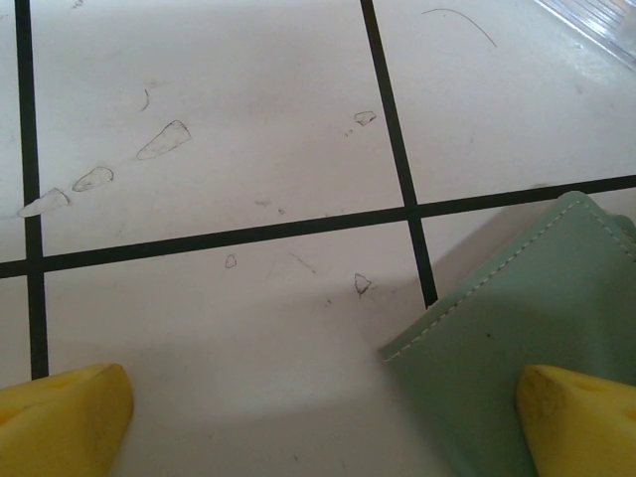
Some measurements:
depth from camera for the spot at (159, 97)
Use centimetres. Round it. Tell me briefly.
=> 11 cm.
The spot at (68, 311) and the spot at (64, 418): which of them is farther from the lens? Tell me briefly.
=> Farther: the spot at (68, 311)
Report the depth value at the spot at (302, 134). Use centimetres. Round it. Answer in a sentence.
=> It's 11 cm away.
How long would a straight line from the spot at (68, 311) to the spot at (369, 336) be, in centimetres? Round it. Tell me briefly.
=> Around 8 cm.
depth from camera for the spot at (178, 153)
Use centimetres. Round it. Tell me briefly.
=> Depth: 11 cm.
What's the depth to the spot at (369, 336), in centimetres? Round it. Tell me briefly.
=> 10 cm, roughly.
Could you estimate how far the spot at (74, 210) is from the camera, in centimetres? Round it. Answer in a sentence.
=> The depth is 10 cm.
